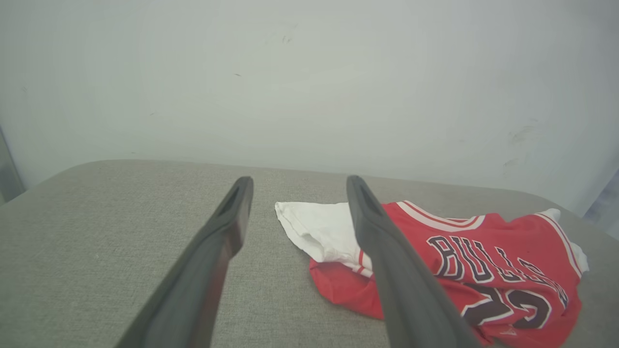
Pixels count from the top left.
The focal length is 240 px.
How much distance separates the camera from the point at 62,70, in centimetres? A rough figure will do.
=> ~51 cm
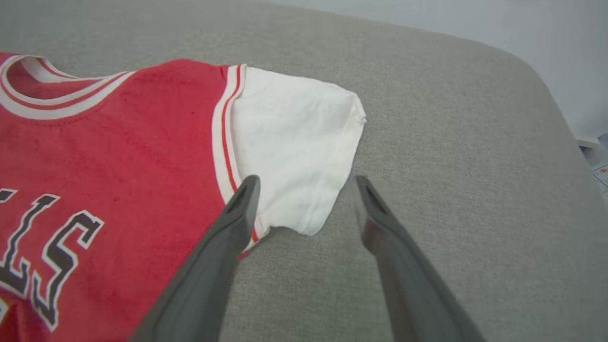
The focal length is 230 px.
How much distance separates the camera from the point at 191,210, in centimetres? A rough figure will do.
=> ~16 cm
